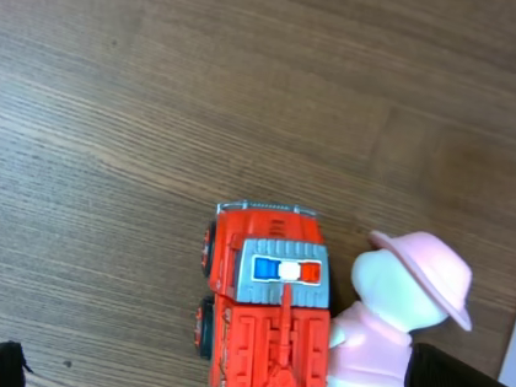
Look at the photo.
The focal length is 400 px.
Suppose someone exchanges the positions of the duck and the truck; where would the truck sit relative to the duck in the photo, left or right?
Right.
Moving the duck away from the photo's centre by pushing: which side is the pusher on, left or right?
Left.
